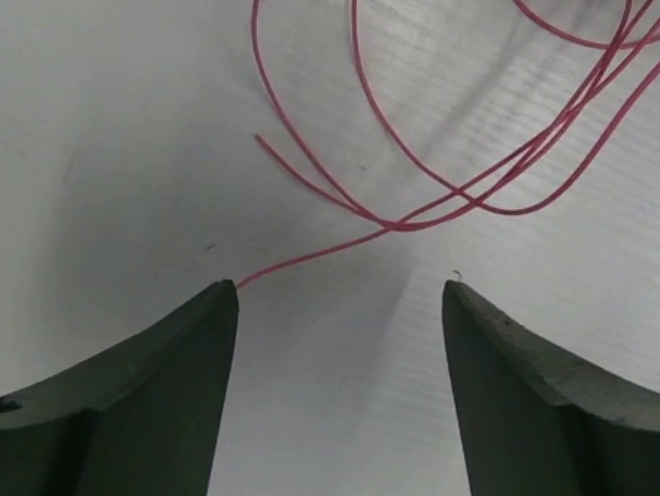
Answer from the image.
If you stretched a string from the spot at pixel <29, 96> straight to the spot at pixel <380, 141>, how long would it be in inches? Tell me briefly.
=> roughly 3.7 inches
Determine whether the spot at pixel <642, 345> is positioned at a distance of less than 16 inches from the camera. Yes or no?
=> yes
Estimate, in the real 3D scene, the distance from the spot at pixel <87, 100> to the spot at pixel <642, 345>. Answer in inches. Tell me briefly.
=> Estimated: 7.0 inches.
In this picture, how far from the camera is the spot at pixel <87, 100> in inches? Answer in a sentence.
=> The spot at pixel <87, 100> sits about 5.9 inches away.
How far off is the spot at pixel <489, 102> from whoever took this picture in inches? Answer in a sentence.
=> It's about 6.1 inches away.
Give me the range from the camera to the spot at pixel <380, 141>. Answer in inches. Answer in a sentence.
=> The spot at pixel <380, 141> sits about 6.2 inches away.
